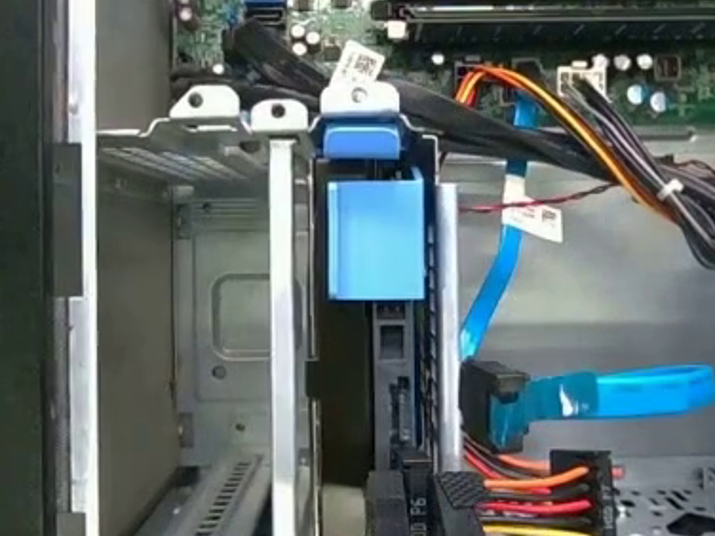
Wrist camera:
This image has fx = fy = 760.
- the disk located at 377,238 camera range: 16.7 cm.
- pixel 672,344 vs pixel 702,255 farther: Pixel 672,344.
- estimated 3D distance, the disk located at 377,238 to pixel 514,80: 12.7 cm.
